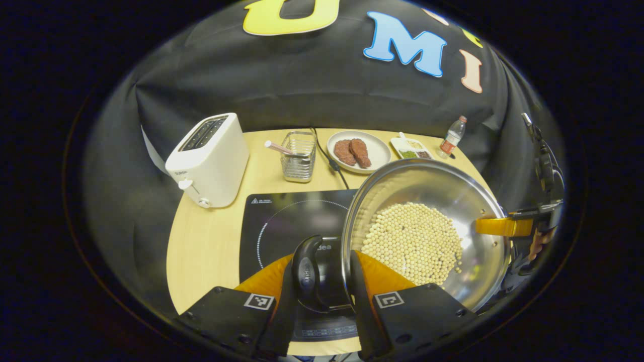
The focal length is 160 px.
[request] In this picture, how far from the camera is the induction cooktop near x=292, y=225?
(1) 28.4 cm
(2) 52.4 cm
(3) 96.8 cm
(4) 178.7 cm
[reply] (1) 28.4 cm
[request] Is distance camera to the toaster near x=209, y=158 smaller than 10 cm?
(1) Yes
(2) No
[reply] (2) No
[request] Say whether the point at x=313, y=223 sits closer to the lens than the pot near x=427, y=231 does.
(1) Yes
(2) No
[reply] (2) No
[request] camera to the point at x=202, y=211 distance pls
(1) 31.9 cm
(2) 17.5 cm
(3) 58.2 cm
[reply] (1) 31.9 cm
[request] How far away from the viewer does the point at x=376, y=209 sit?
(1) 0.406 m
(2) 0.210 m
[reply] (2) 0.210 m
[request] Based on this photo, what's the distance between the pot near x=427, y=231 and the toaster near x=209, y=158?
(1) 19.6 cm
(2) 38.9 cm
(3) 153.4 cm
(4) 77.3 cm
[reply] (2) 38.9 cm
